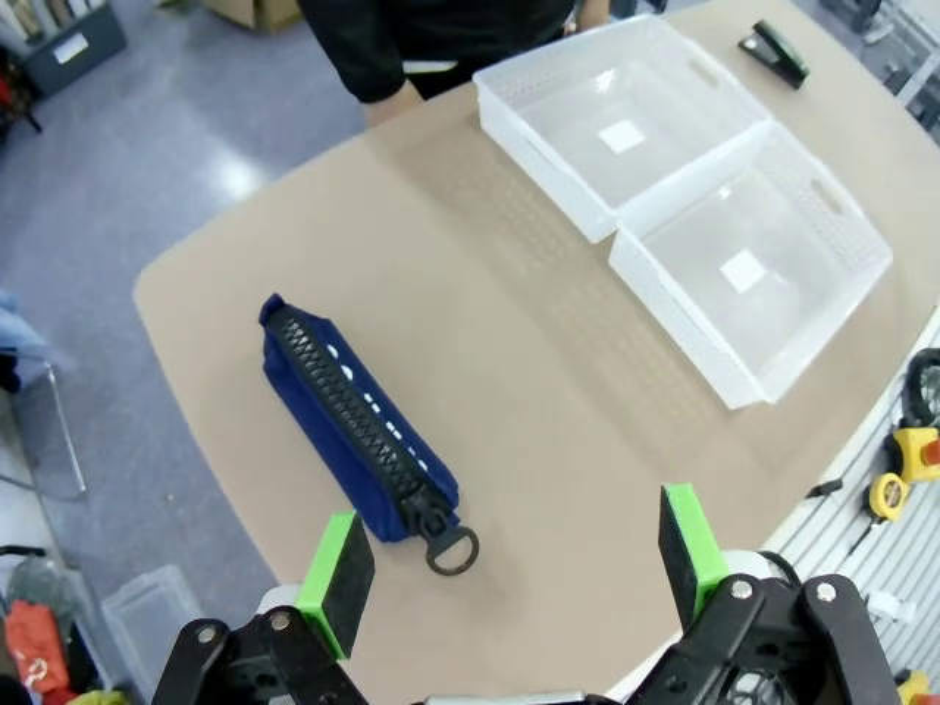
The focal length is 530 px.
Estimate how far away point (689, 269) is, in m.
0.518
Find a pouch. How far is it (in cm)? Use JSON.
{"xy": [362, 426], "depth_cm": 36.2}
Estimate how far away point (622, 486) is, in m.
0.450
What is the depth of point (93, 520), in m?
1.222
